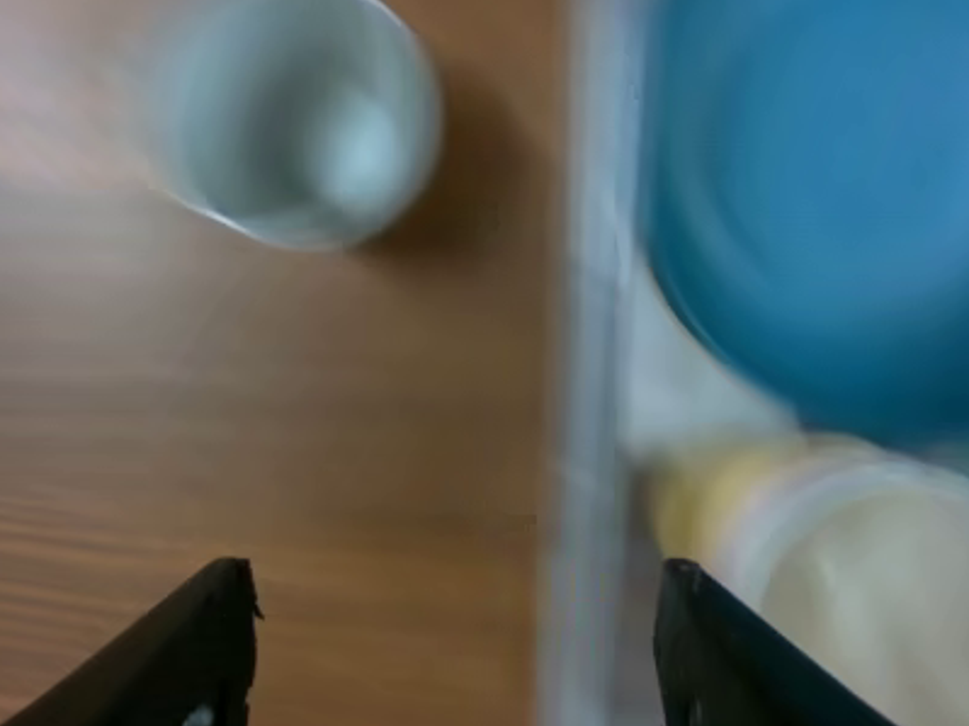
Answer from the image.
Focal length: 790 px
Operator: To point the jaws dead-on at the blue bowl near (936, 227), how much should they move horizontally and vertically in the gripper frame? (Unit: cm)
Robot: right 17.5 centimeters / down 2.5 centimeters
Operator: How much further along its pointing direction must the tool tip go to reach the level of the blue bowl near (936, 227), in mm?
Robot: 204 millimeters
